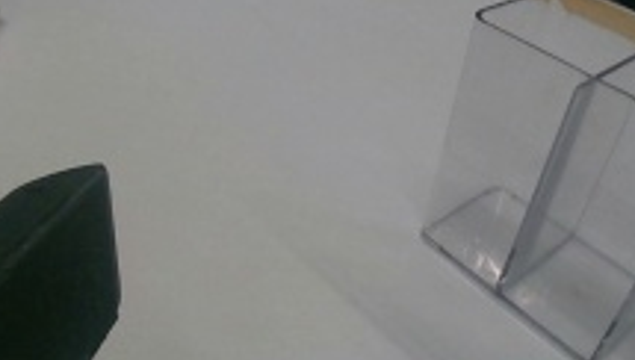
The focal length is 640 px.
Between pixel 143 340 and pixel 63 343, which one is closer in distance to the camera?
pixel 63 343

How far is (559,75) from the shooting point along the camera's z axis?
191 mm

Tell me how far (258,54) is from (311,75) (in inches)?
1.42

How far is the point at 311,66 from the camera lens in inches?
14.68

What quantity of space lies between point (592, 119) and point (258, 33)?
24.8 centimetres

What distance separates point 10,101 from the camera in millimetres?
314

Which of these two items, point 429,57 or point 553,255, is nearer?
point 553,255

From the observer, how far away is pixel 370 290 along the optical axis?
24.7cm

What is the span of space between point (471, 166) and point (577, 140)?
4.7cm

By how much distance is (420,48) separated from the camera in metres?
0.405

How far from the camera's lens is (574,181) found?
203mm

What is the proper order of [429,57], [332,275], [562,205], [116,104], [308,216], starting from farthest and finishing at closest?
[429,57] → [116,104] → [308,216] → [332,275] → [562,205]

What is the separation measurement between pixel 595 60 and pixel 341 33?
0.195 m

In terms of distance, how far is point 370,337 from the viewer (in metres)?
0.230

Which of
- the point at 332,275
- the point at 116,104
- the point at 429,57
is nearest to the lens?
the point at 332,275

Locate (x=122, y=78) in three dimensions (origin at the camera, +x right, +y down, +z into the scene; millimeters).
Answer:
(-103, -54, 340)

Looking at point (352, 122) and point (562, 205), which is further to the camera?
point (352, 122)

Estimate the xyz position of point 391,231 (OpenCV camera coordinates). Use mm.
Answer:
(31, 22, 273)

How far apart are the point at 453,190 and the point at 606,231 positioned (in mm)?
63

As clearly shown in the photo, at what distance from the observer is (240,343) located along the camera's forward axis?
0.222 meters

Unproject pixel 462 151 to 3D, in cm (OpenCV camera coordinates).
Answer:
(5.4, -1.1, 23.8)

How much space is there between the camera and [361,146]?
31.7 cm
